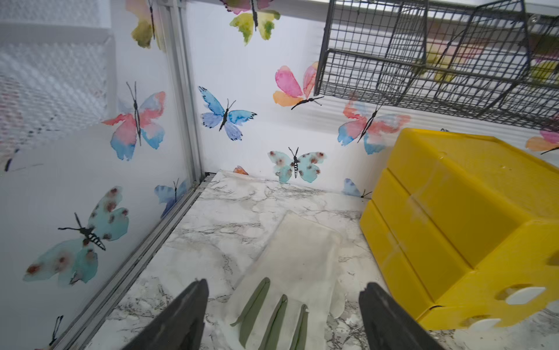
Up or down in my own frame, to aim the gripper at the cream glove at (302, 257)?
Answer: Down
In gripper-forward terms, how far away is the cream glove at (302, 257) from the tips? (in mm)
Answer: 203 millimetres
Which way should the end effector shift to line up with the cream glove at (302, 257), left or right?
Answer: Right
